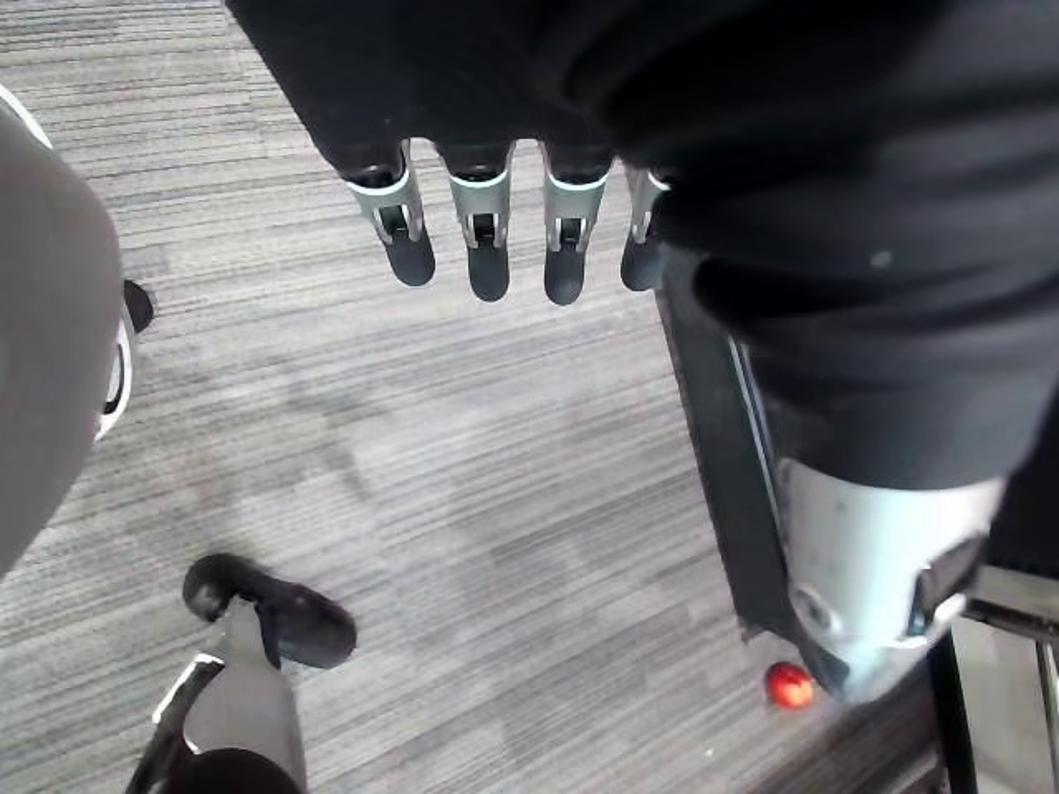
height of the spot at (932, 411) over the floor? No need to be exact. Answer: About 60 cm
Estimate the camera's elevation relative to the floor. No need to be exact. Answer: About 64 cm
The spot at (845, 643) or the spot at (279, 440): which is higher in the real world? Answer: The spot at (845, 643)
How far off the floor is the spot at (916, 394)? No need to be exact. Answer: About 60 cm
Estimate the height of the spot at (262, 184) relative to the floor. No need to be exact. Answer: About 0 cm
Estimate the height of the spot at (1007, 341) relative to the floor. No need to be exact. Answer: About 60 cm
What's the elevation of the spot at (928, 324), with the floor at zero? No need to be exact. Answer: About 60 cm
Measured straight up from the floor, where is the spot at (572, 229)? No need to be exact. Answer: About 49 cm
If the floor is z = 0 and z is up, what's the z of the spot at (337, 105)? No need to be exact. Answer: About 54 cm
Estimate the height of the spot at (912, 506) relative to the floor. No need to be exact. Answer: About 59 cm
